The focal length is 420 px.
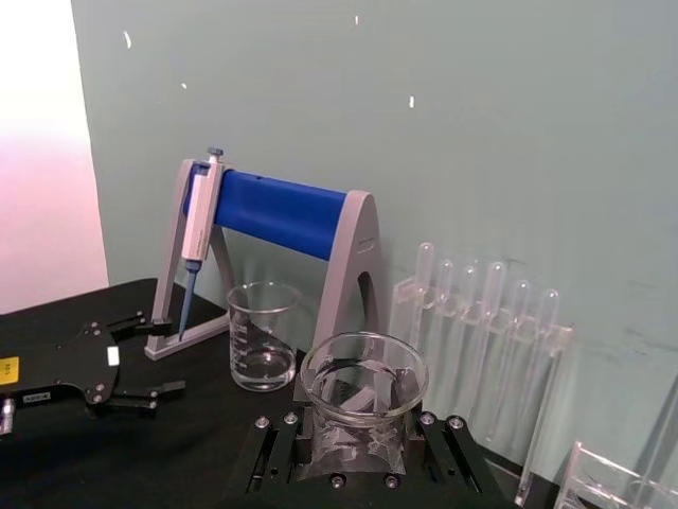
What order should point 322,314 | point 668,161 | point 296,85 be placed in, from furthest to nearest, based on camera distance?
point 296,85
point 322,314
point 668,161

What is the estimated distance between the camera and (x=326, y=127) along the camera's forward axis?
515 millimetres

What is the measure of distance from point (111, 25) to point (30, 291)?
0.602m

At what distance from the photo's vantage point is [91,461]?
410mm

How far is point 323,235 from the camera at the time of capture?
41.9cm

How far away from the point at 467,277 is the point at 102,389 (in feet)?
1.074

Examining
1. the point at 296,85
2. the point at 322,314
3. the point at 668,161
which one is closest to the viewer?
the point at 668,161

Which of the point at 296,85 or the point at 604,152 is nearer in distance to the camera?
the point at 604,152

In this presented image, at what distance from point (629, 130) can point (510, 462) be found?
345mm

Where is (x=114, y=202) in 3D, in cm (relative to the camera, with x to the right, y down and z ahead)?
(-50.6, -12.0, 94.8)

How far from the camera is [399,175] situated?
18.28 inches

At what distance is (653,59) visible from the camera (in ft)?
1.004

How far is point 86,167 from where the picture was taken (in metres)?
0.955

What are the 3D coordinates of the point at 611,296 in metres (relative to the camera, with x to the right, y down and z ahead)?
(0.237, 0.036, 0.356)

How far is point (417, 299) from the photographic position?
41.2 centimetres

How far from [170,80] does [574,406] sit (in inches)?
29.33

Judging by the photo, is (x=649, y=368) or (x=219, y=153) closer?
(x=649, y=368)

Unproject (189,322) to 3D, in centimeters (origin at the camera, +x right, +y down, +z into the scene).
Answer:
(-24.4, 11.3, 69.2)

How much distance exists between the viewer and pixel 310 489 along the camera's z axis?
100 millimetres

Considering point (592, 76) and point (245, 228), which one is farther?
point (245, 228)

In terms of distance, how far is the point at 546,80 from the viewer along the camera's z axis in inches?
13.87

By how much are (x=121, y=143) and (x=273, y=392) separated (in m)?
0.643

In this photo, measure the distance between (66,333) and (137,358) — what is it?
148 mm
